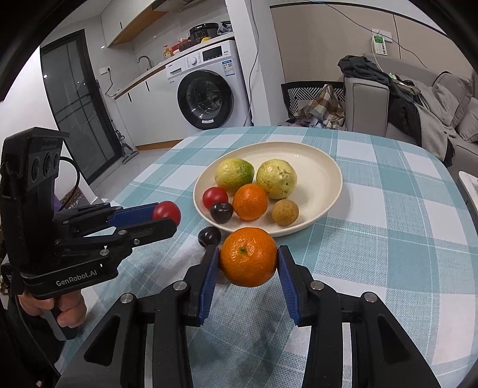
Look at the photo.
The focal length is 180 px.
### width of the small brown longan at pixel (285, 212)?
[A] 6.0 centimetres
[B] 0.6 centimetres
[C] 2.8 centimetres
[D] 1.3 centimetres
[C] 2.8 centimetres

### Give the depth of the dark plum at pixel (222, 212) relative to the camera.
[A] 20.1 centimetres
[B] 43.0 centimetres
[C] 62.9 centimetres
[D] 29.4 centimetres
[A] 20.1 centimetres

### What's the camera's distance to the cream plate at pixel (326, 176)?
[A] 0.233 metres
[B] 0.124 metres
[A] 0.233 metres

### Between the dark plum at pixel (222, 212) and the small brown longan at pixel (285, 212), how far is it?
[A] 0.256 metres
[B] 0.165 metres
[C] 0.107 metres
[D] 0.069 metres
[D] 0.069 metres

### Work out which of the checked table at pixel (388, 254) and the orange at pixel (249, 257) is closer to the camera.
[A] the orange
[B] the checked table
[A] the orange

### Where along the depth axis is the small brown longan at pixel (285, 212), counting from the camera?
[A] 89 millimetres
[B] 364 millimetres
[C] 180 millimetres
[C] 180 millimetres

